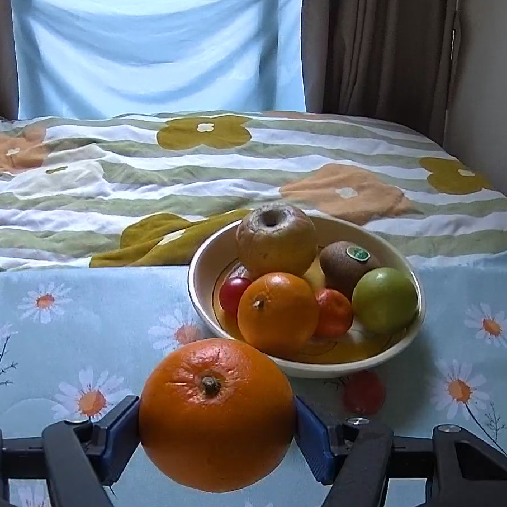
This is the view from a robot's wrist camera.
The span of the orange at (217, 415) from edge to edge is 5.1 centimeters.
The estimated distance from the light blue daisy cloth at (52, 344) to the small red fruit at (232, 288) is 16.0 centimeters.
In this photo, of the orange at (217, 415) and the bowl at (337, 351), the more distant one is the bowl.
